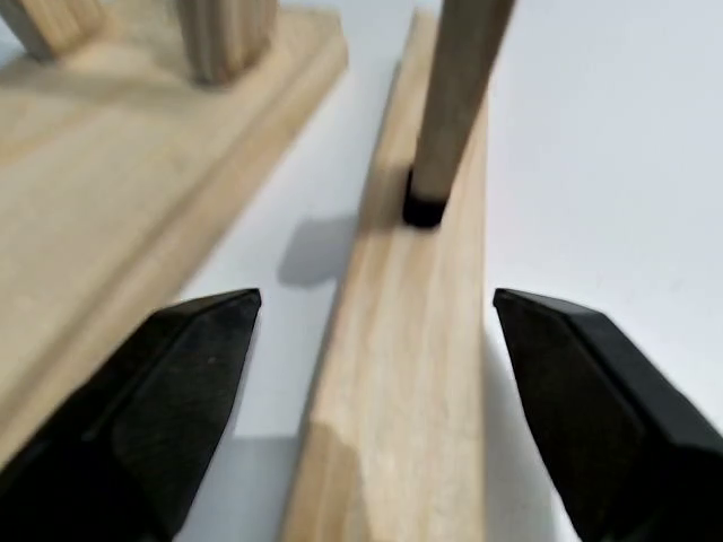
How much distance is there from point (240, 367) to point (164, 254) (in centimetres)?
4.4

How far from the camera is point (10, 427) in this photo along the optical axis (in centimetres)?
7.8

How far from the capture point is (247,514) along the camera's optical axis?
80mm

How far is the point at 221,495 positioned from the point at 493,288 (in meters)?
0.095

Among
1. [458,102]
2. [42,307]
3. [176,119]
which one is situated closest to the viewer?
[458,102]

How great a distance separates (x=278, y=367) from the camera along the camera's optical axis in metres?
0.098

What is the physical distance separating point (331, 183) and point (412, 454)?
3.92 inches

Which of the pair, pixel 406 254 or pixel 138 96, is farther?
pixel 138 96

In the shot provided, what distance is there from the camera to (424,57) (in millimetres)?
142

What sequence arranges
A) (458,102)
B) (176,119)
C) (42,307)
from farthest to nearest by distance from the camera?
(176,119) → (42,307) → (458,102)

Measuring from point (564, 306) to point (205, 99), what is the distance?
0.137 m

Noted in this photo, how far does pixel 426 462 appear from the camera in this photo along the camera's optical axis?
7.4 centimetres

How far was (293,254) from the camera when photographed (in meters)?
0.117

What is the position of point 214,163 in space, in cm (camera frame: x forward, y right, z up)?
(11.1, -4.9, 4.0)

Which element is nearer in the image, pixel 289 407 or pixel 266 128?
pixel 289 407

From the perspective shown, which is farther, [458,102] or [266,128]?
[266,128]

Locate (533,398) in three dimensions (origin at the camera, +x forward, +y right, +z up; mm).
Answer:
(82, 40, -26)

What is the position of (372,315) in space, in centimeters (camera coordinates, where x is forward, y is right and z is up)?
(8.9, 0.2, -0.7)

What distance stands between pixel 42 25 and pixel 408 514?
213 millimetres

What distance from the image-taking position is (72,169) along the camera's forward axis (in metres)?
0.109

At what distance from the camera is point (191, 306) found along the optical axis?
0.075 meters

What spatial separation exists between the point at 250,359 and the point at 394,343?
0.144ft

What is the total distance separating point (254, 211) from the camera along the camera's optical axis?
0.128 m
